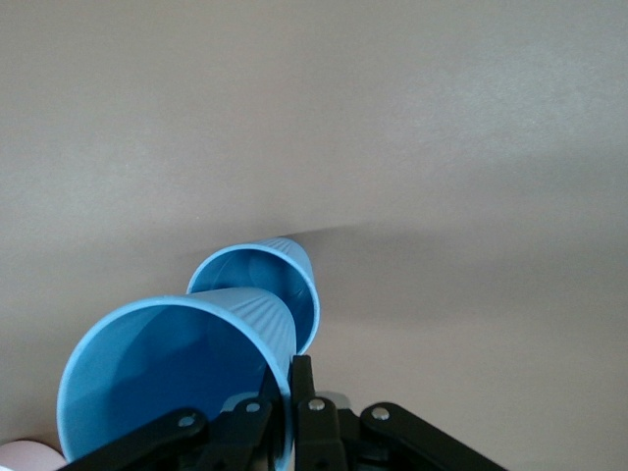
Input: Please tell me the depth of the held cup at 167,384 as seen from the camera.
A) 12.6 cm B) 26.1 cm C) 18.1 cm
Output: C
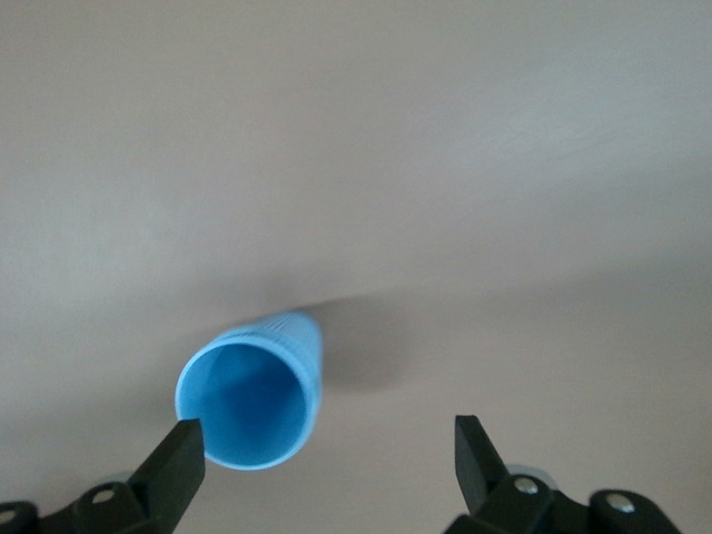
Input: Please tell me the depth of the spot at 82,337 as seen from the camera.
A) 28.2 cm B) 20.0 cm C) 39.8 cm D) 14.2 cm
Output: C
